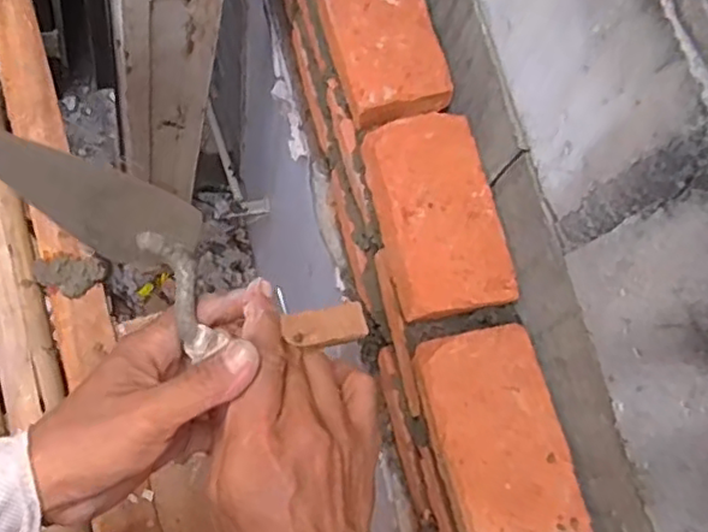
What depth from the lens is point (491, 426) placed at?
66.1 centimetres

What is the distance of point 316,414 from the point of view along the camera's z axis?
327 millimetres

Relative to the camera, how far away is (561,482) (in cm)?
65.8

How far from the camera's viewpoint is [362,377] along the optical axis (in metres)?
0.372

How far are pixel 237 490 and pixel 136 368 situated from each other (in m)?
0.076

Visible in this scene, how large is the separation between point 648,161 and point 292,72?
0.599 metres

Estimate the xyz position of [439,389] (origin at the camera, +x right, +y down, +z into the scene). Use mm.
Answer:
(74, 118, 666)

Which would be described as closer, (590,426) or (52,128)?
(590,426)

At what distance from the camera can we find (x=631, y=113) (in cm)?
51.0

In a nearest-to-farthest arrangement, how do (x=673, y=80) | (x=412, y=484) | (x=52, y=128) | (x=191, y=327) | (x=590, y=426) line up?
(x=191, y=327)
(x=673, y=80)
(x=590, y=426)
(x=52, y=128)
(x=412, y=484)

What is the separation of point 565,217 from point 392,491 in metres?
0.442

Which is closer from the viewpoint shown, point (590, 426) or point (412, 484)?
point (590, 426)

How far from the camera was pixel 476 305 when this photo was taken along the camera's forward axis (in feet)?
2.271

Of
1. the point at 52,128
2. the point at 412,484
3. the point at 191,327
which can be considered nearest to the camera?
the point at 191,327

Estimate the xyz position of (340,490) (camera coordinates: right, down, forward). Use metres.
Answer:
(-0.008, 0.107, 0.325)

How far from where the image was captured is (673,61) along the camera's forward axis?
0.469 meters

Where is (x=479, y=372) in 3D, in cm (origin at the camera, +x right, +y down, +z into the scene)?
(11.1, 10.2, 67.3)

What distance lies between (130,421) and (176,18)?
69.2 cm

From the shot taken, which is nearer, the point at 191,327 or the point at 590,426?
the point at 191,327

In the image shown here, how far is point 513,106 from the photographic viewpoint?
66.2 cm

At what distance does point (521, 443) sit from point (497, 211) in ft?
0.743

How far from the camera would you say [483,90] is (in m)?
0.706

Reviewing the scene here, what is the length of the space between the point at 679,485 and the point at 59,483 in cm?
44.6
